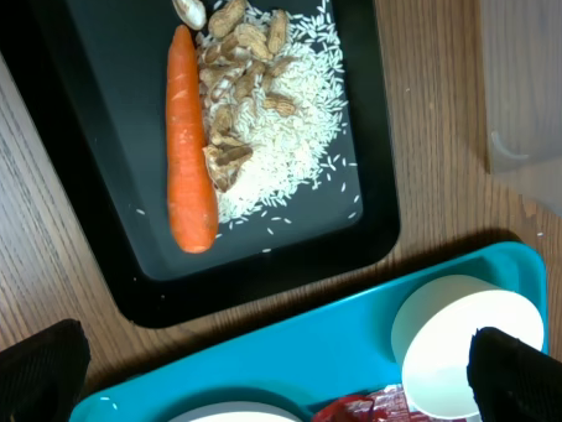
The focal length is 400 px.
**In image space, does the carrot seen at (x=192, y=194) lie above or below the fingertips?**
Above

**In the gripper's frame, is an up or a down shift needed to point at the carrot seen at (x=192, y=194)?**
Down

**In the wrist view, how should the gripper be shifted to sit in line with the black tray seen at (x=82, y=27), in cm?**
11.1 cm to the left / 6.1 cm up

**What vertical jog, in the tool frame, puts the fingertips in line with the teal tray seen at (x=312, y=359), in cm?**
19.9 cm down

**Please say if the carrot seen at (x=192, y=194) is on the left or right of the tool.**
Left

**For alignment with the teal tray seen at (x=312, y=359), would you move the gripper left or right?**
Right

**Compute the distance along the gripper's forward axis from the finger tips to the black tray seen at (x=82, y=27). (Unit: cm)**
~17.4 cm

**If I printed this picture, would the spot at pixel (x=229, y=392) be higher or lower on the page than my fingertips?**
Lower

